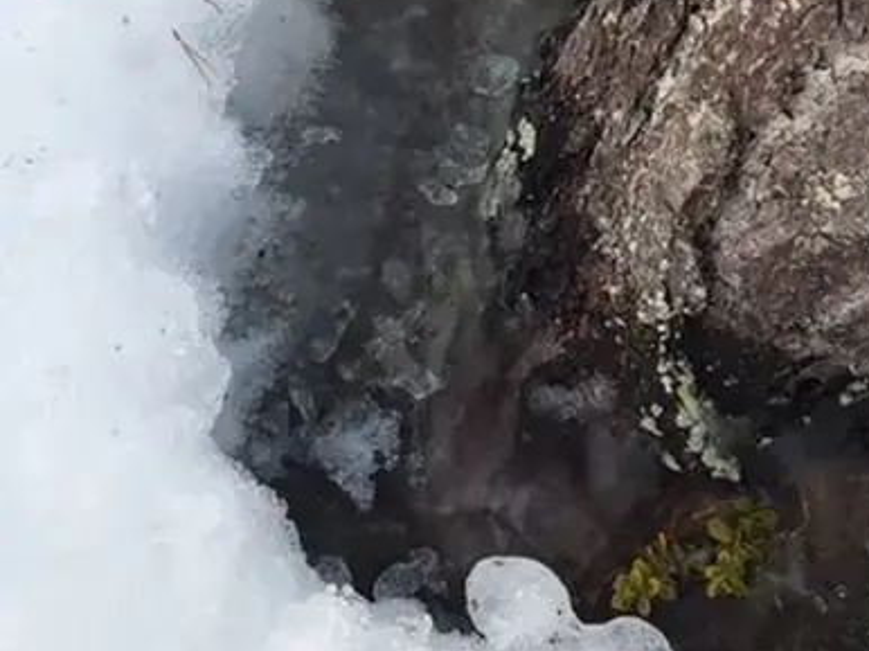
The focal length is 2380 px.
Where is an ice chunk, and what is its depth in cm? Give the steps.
Pixel: (518, 602)
Edges: (467, 582), (577, 627)
Size in the image = √((577 - 467)² + (627 - 582)²) = 119 px
Actual size ≈ 5.0 cm
Distance from the camera = focal length × actual size / size in the image = 2380 × 5.0 / 119 = 100.0 cm
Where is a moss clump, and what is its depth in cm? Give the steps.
Pixel: (699, 555)
Edges: (611, 602), (775, 516)
Size in the image = √((775 - 611)² + (602 - 516)²) = 185 px
Actual size ≈ 8.0 cm
Distance from the camera = focal length × actual size / size in the image = 2380 × 8.0 / 185 = 102.9 cm
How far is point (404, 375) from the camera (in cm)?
106.2
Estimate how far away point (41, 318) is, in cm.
91.8
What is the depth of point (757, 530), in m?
1.035
